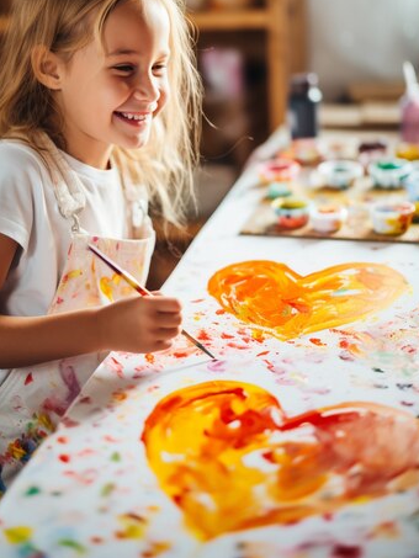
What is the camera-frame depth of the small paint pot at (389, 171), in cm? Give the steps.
Edge pixels: (368, 170), (410, 170)
True size parallel to the image plane ≈ 9.3 cm
Size in the image = 410 - 368 = 42 px
Focal length ≈ 770 px
Depth = focal length · true size / size in the image = 770 · 9.3 / 42 = 170.5 cm
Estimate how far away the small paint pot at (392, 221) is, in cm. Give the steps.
Edge pixels: (370, 216), (413, 216)
True size parallel to the image plane ≈ 8.0 cm
Size in the image = 413 - 370 = 43 px
Depth = focal length · true size / size in the image = 770 · 8.0 / 43 = 143.3 cm
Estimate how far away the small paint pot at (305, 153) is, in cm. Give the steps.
Edge pixels: (292, 152), (320, 152)
True size parallel to the image plane ≈ 7.1 cm
Size in the image = 320 - 292 = 28 px
Depth = focal length · true size / size in the image = 770 · 7.1 / 28 = 195.2 cm
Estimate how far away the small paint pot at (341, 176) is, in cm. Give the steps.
Edge pixels: (316, 173), (362, 173)
True size parallel to the image plane ≈ 10.5 cm
Size in the image = 362 - 316 = 46 px
Depth = focal length · true size / size in the image = 770 · 10.5 / 46 = 175.8 cm
